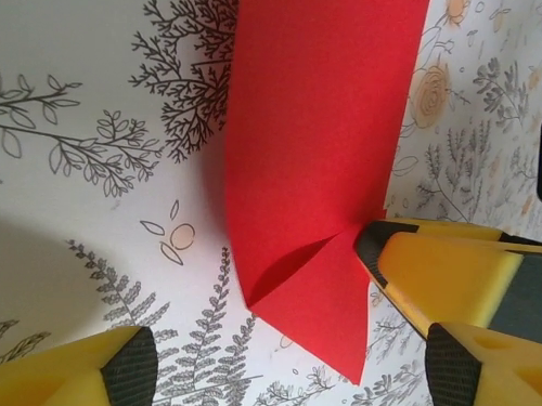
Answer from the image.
What's the range from the camera to pixel (258, 131), in cm? Digits only.
=> 11.0
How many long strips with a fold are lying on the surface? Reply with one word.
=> One
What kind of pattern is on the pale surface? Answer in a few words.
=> Line-drawn leaves and plants
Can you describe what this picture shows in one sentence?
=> A folded red strip lies on a pale surface printed with plant drawings, with yellow and black gripper parts around the edges and one touching the strip near its fold.
